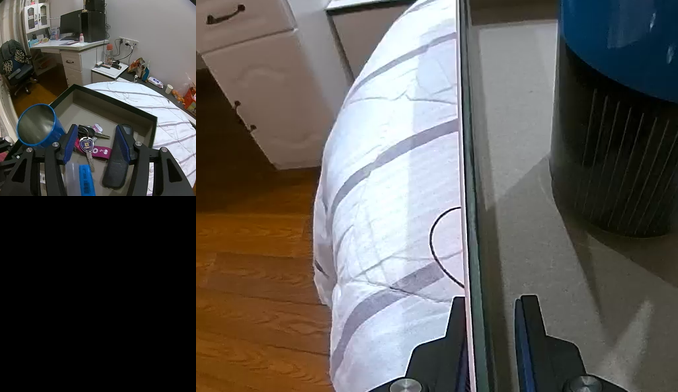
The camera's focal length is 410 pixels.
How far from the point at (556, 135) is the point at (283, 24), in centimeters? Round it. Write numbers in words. Eighty-one centimetres
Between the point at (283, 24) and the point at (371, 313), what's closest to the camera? The point at (371, 313)
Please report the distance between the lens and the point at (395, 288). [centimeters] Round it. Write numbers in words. Fifteen centimetres
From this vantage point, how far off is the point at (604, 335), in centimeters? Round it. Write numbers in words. Twelve centimetres
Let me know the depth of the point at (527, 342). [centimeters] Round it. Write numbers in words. Nine centimetres
